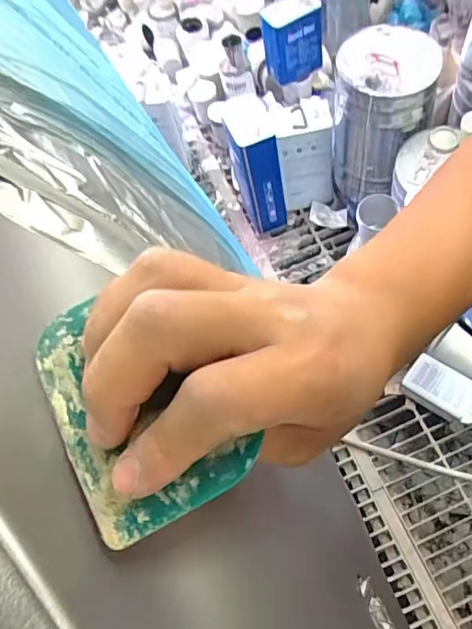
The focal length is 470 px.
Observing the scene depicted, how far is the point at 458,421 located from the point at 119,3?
178.7 centimetres

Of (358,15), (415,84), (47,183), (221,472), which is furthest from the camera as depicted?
(358,15)

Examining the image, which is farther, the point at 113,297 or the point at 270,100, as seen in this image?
the point at 270,100

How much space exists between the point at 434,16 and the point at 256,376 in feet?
5.986

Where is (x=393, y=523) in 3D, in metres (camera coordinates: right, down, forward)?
(0.400, 0.531, 1.042)

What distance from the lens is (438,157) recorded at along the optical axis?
3.944 ft

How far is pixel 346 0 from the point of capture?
157.3 cm

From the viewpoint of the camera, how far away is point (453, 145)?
1223 mm

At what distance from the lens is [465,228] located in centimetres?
24.3

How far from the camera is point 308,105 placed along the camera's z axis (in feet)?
4.647

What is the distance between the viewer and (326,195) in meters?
1.565

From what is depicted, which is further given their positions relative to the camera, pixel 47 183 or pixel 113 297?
pixel 47 183

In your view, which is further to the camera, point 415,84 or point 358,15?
point 358,15

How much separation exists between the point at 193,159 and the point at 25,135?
148.6 centimetres

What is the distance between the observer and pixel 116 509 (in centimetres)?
16.1

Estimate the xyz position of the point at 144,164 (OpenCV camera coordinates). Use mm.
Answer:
(-59, -96, 407)

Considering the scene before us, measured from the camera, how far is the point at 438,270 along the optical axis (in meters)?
0.234

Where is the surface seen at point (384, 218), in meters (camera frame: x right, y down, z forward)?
(0.341, -0.184, 1.086)

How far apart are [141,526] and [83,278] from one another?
0.147 meters

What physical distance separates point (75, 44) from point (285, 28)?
1252mm

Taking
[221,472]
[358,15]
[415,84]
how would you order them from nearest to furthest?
[221,472], [415,84], [358,15]

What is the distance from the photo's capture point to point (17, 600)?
5.06 inches

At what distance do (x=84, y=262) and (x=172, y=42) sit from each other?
1.760m
